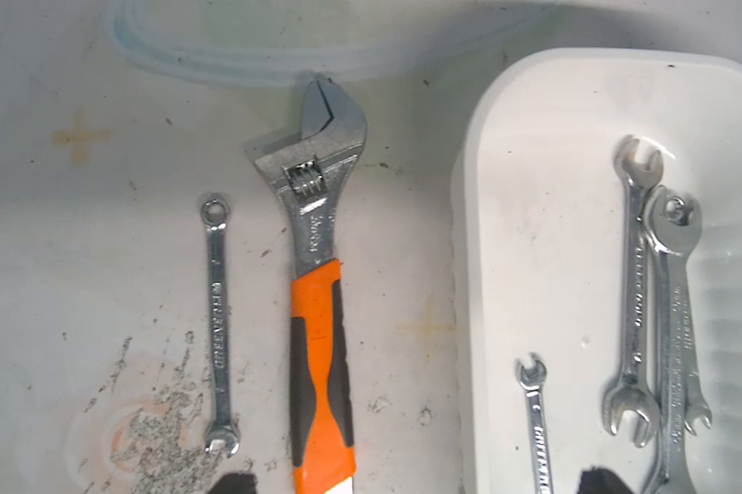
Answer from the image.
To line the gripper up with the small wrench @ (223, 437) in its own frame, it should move 8.8 centimetres left and 10.7 centimetres down.
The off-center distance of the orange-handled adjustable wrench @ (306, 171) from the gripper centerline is 5.3 centimetres left.
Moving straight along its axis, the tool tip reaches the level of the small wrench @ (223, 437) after 9.0 centimetres.
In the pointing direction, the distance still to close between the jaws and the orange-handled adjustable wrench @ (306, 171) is 15.1 centimetres.
